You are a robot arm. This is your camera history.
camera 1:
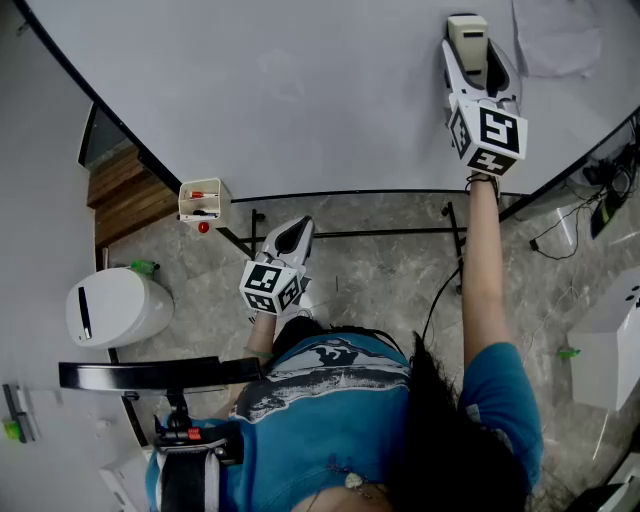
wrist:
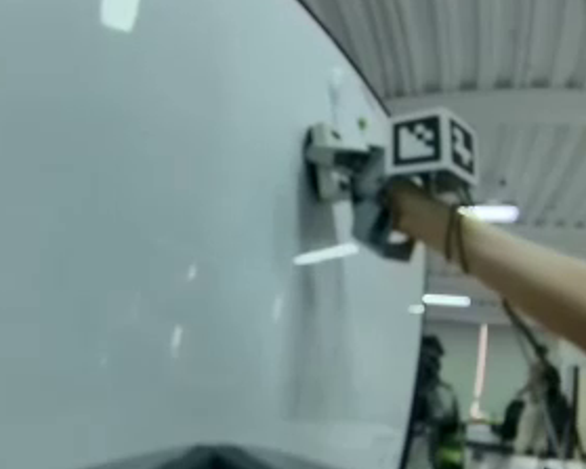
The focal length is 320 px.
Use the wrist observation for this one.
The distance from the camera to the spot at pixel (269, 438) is 33.5 cm.
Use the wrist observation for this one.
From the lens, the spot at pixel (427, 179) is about 35.5 cm away.
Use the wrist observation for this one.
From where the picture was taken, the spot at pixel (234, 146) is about 35.8 cm away.
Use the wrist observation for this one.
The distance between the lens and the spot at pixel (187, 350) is 26.6 cm.
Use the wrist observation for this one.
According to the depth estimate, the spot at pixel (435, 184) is 35.6 cm from the camera.
